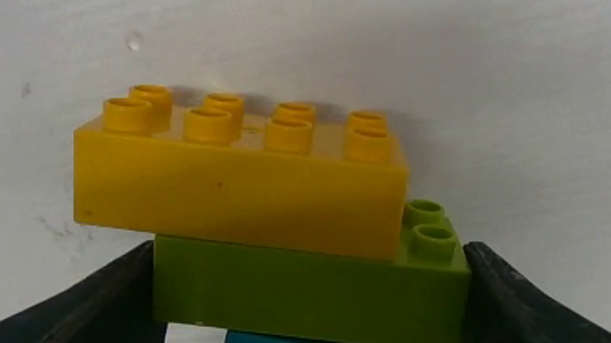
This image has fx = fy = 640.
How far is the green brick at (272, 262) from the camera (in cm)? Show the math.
Real size ≈ 6.1 cm
Edges: (156, 253), (467, 279)
Size in the image = √((467 - 156)² + (279 - 253)²) = 312 px
Depth = focal length · real size / size in the image = 640 · 6.1 / 312 = 12.5 cm
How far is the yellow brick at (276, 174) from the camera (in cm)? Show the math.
Real size ≈ 6.3 cm
Edges: (74, 151), (406, 189)
Size in the image = √((406 - 74)² + (189 - 151)²) = 334 px
Depth = focal length · real size / size in the image = 640 · 6.3 / 334 = 12.1 cm
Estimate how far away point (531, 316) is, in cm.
9.9
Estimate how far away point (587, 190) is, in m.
0.167
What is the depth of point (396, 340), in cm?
13.0
